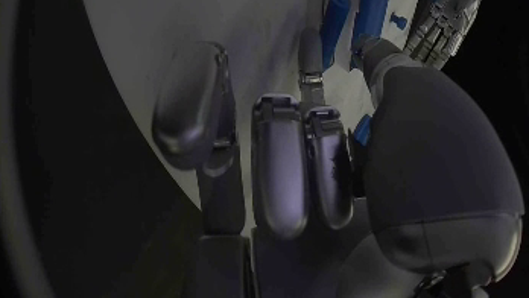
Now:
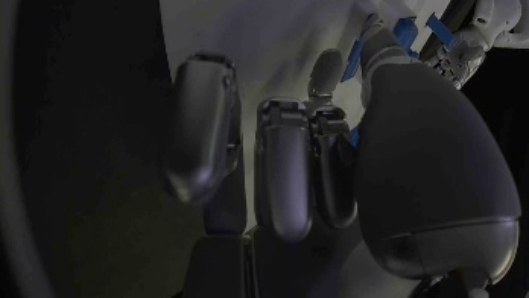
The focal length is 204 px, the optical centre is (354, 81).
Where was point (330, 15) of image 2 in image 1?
[283, 9]
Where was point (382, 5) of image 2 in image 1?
out of view
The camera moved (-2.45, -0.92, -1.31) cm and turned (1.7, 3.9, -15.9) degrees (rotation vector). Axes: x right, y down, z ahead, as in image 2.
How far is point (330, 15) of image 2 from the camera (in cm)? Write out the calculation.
Match in image 1: (283, 9)
Lens distortion: too large to triangulate
Depth ~ 12.7 cm
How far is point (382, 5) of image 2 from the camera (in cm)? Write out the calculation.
Match in image 1: out of view, so can't triangulate
Depth ~ 16.1 cm
